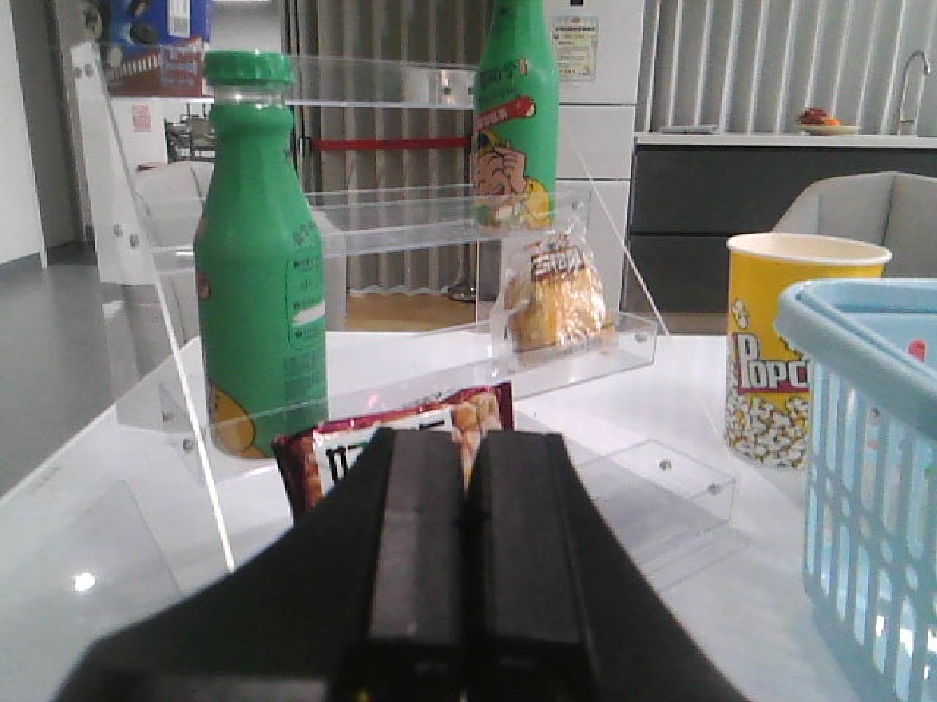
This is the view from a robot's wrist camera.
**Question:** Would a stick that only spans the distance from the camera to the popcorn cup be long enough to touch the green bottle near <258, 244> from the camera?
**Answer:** Yes.

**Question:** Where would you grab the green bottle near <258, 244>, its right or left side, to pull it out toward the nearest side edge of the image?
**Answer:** Left.

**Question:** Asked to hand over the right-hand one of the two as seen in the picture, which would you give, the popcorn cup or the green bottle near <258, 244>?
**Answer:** The popcorn cup.

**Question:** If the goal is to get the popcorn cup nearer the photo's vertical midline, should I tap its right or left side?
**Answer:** Right.

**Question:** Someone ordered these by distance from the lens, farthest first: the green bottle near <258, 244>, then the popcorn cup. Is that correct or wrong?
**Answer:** Wrong.

